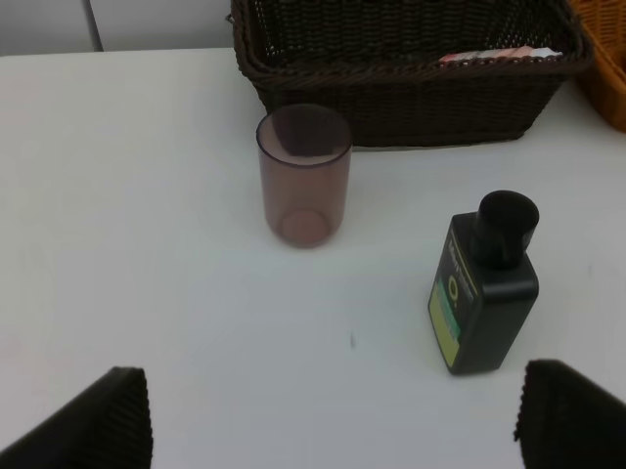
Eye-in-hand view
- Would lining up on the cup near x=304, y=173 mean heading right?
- No.
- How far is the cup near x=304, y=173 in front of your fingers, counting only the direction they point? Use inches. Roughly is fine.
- 11 inches.
